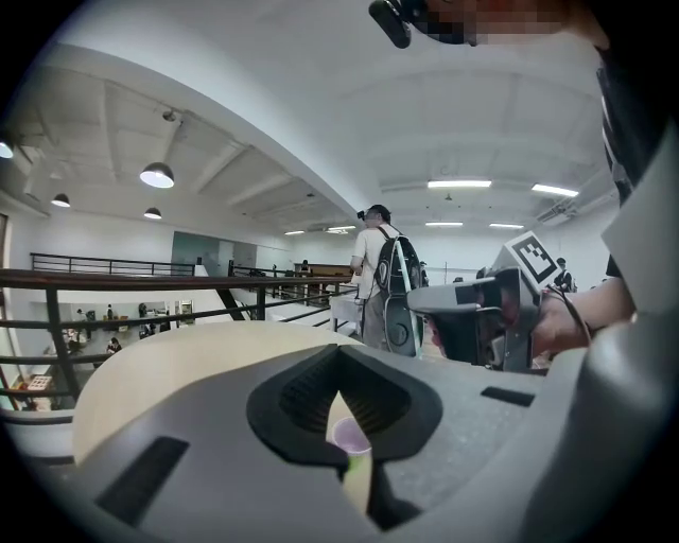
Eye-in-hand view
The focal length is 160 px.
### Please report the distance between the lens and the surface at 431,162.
2.79 m

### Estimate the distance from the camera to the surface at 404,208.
5.02 m

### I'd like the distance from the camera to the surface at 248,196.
4.66 m

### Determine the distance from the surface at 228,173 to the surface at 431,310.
5.07 m

